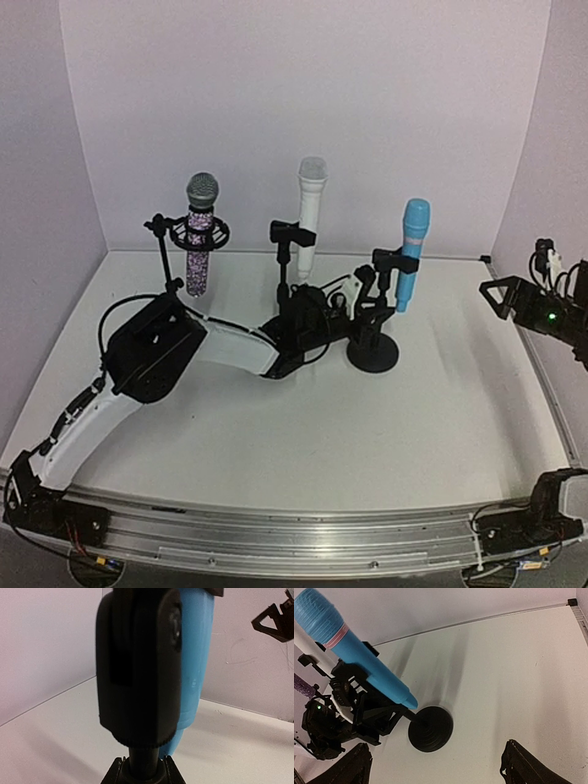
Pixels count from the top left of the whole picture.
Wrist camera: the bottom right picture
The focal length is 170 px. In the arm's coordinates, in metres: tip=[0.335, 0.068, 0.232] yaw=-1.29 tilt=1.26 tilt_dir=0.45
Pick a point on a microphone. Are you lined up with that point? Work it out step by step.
Microphone: at (354, 652)
Where the gripper would land if lowered straight down: (500, 776)
Offset right in the picture ≈ -0.094 m
Offset up in the picture ≈ 0.115 m
Picture right, in the arm's axes = (cos(yaw), sin(yaw)) = (cos(-1.29), sin(-1.29)) = (0.277, -0.961)
Picture up, in the arm's axes = (-sin(yaw), cos(yaw)) = (0.961, 0.277)
Move = offset right × picture right + offset up × picture up = -0.094 × (0.277, -0.961) + 0.115 × (0.961, 0.277) = (0.084, 0.122) m
Goal = tip + move = (0.335, 0.068) + (0.084, 0.122) = (0.419, 0.190) m
Length of the move = √(0.084² + 0.122²) = 0.148 m
Lined up (within 0.02 m)? 0.148 ≥ 0.02, so no
